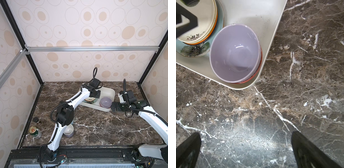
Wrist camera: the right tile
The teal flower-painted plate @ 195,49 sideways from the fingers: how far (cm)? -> 16 cm to the left
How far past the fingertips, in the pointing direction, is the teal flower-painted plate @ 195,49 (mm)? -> 253 mm
